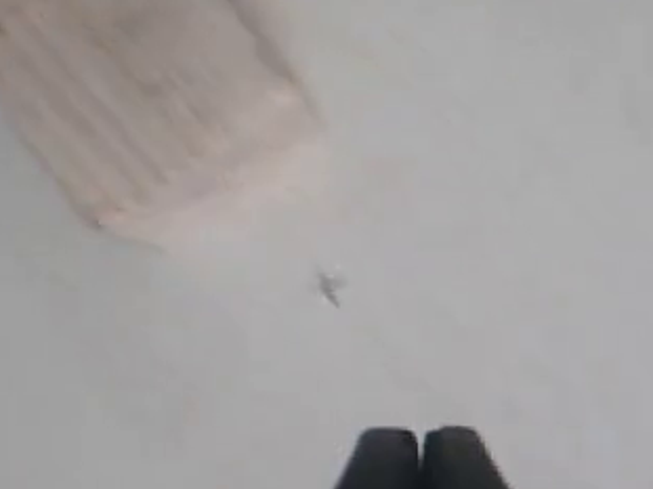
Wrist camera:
Out of the point at (181, 271) and the point at (458, 460), the one further from the camera is the point at (181, 271).
The estimated depth of the point at (133, 364) from the camera is 9.9 in.
A straight line from the point at (181, 271) to the point at (416, 401) would be 2.5 in long.
The point at (133, 364) and the point at (135, 303) are 0.6 in apart.
Seen from the camera, the point at (135, 303) lies at a depth of 10.0 in.
